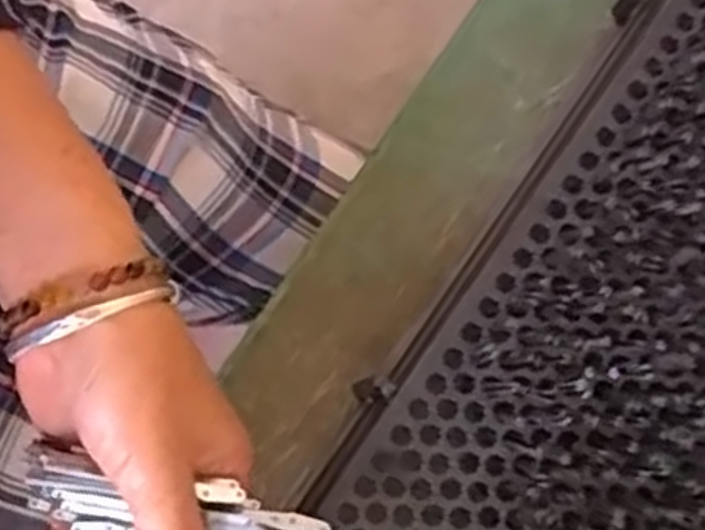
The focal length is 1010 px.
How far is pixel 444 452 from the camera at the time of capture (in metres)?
0.383

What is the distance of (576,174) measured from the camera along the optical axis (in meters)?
0.409

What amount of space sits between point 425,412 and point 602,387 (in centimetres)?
6.7

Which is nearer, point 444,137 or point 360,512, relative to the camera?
point 360,512

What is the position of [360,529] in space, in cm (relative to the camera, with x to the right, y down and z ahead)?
(0.3, 9.7, 37.2)

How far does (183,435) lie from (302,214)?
0.262 metres

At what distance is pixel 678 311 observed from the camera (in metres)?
0.396

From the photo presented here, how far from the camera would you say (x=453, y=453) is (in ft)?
1.257

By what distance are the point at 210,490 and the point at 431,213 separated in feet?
0.616

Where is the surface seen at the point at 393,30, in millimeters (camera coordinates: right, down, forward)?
(42, -252, 1111)

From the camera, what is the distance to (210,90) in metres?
0.531

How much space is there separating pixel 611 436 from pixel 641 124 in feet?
0.397

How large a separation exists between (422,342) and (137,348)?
12.5 cm

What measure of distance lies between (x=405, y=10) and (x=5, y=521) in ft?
2.606

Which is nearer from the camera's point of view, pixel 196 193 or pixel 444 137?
pixel 444 137

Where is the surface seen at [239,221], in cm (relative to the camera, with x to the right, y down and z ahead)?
(-6.1, -2.4, 54.4)

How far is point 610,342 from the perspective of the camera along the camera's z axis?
0.394 m

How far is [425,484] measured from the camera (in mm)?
380

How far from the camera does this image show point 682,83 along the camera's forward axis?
0.418m

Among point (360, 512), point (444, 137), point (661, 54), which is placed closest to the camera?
point (360, 512)

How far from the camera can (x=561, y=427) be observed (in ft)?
1.268

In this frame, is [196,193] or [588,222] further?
[196,193]

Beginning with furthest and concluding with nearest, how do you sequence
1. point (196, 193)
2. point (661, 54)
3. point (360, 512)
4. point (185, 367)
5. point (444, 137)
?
1. point (196, 193)
2. point (444, 137)
3. point (661, 54)
4. point (360, 512)
5. point (185, 367)
